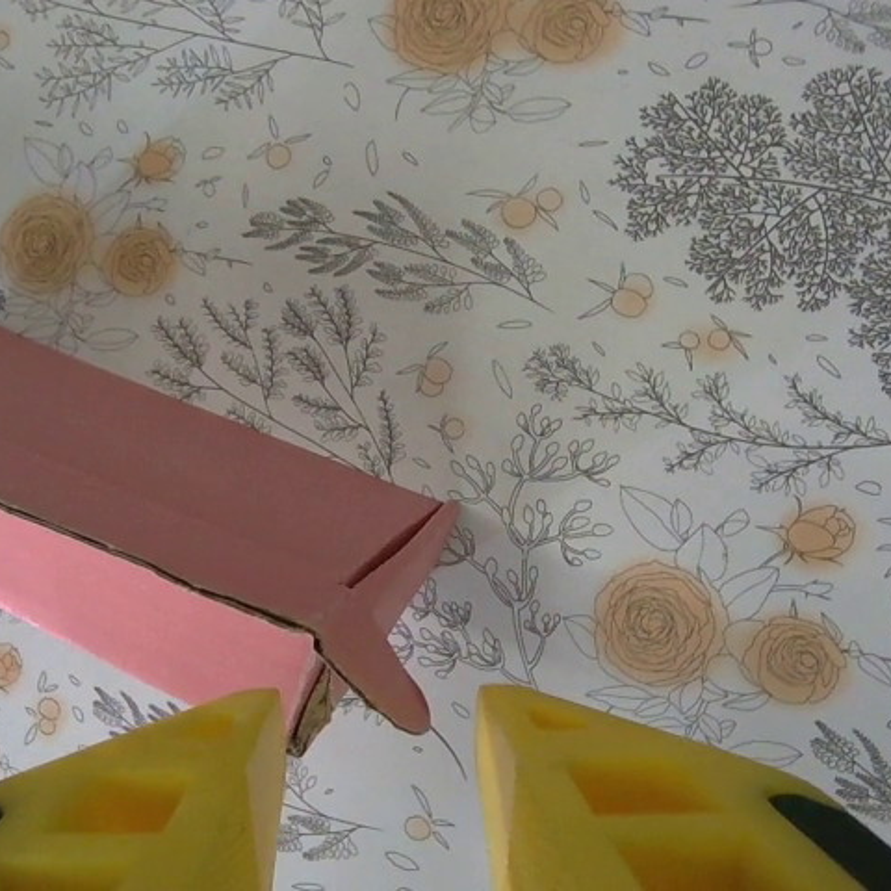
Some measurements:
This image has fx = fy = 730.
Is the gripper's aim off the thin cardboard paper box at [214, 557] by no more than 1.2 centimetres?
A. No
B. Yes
A
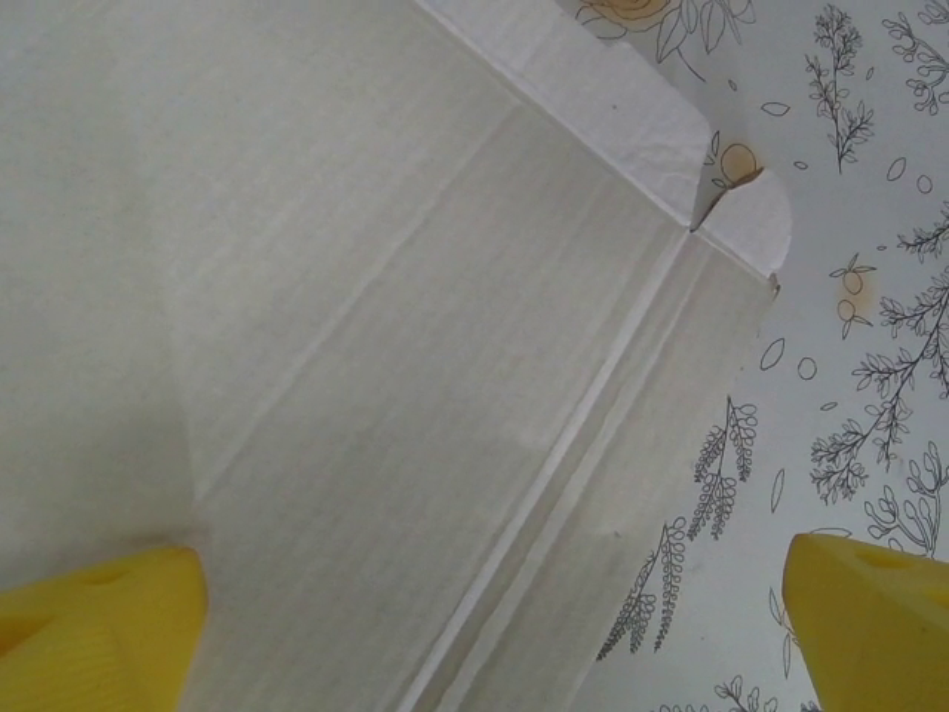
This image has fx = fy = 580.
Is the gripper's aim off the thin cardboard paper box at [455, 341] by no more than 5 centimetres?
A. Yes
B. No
A
